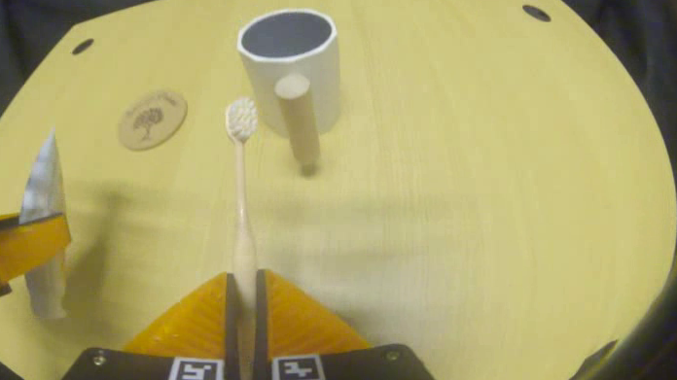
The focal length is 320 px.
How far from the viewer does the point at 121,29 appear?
1.249 feet

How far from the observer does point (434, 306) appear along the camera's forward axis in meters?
0.20

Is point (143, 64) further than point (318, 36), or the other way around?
point (143, 64)

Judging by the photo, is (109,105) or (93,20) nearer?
(109,105)

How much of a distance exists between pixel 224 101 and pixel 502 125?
28.0 cm

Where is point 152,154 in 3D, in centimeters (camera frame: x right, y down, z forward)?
(-17.7, -3.6, 25.9)

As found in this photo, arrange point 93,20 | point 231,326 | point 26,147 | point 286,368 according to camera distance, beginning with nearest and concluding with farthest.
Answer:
point 286,368, point 231,326, point 26,147, point 93,20

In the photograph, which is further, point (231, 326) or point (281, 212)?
point (281, 212)

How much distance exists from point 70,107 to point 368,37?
41.2 centimetres

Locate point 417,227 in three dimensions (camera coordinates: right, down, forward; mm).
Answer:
(60, 33, 228)

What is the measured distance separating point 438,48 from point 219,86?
25.8 cm

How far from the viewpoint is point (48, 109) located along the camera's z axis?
29.3 centimetres

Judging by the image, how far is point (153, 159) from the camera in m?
0.26

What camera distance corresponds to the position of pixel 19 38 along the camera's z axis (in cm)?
39.9

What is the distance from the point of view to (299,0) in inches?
14.95

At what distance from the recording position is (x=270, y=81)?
20.7 centimetres

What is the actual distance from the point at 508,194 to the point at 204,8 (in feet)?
1.67

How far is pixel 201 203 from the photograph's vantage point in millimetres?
236

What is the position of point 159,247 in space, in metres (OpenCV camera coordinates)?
(-0.139, 0.057, 0.218)

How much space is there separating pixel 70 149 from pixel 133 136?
0.325ft

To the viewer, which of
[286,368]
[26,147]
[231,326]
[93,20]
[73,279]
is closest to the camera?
[286,368]

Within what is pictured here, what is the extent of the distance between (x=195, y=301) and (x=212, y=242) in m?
0.12

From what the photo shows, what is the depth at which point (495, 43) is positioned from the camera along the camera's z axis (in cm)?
32.2
